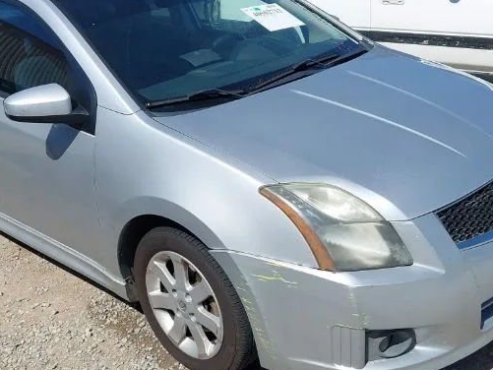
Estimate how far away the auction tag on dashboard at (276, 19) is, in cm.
378.9
